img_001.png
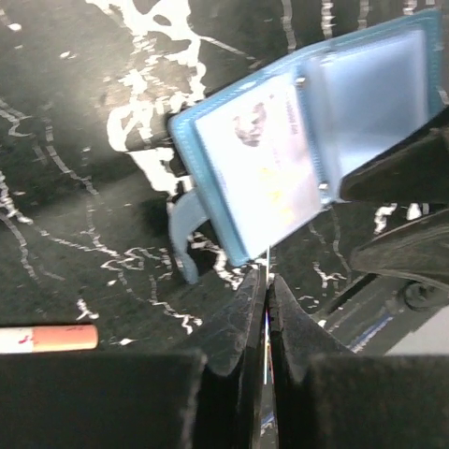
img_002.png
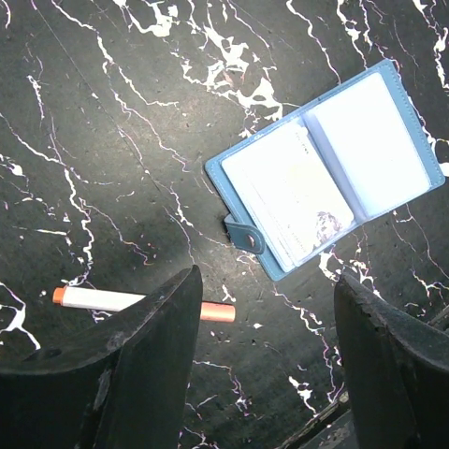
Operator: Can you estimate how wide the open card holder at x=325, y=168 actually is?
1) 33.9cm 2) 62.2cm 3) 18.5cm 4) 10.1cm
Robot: 4
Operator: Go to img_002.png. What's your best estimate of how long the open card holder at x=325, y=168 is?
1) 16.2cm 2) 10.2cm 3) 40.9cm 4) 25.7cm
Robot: 1
